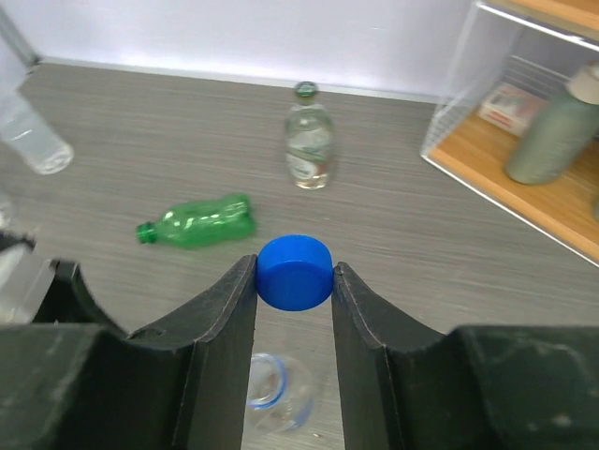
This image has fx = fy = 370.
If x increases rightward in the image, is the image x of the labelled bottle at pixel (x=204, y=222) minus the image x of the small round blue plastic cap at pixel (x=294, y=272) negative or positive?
Negative.
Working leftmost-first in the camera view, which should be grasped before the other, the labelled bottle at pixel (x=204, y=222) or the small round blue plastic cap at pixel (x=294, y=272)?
The labelled bottle.
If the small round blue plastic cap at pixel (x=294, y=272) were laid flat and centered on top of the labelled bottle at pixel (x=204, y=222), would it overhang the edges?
No.
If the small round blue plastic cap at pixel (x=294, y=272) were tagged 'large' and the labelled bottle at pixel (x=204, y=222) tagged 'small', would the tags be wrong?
Yes.
